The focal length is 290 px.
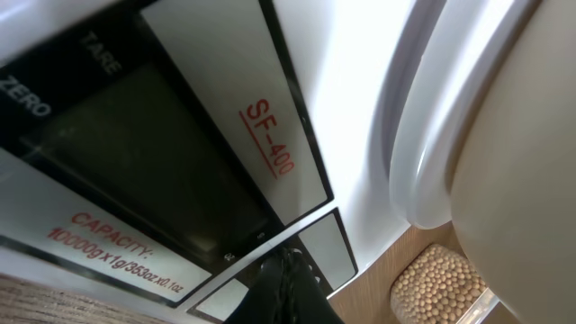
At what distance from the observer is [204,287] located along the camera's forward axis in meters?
0.083

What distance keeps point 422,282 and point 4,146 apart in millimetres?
333

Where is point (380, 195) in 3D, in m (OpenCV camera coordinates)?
(0.033, 0.012, 0.106)

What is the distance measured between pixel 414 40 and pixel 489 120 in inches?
0.92

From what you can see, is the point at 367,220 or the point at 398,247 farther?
the point at 398,247

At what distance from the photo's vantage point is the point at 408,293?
0.981ft

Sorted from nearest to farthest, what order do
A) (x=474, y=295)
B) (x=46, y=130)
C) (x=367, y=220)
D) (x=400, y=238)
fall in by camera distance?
(x=46, y=130)
(x=367, y=220)
(x=400, y=238)
(x=474, y=295)

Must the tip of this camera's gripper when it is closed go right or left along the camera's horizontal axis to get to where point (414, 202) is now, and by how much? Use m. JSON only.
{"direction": "right", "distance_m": 0.039}

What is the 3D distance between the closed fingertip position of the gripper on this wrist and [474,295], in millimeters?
252

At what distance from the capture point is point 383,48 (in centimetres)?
6.0

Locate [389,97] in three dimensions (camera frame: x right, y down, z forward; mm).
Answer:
(25, -16, 71)

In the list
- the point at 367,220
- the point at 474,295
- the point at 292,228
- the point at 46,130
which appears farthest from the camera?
the point at 474,295

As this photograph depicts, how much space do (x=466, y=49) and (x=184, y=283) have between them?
84 mm

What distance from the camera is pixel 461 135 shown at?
0.232 feet

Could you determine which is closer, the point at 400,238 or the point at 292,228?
the point at 292,228

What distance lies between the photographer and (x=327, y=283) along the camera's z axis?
130 mm

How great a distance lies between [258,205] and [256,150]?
0.018 m

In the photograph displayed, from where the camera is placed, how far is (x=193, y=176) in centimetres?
5.8

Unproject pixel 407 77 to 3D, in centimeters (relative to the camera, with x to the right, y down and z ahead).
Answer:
(2.7, -2.0, 6.7)

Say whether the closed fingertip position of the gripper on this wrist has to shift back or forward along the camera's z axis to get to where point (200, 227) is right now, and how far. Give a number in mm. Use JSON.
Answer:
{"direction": "back", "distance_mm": 28}

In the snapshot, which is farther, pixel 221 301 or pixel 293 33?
pixel 221 301

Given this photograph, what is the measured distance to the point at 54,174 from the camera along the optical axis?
0.143ft

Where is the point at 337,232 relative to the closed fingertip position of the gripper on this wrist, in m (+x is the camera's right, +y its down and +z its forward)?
(0.019, -0.008, 0.011)

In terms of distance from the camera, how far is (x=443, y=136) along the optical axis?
2.72 inches

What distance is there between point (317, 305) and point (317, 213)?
33mm

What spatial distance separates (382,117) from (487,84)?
0.023 meters

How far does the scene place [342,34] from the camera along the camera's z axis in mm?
54
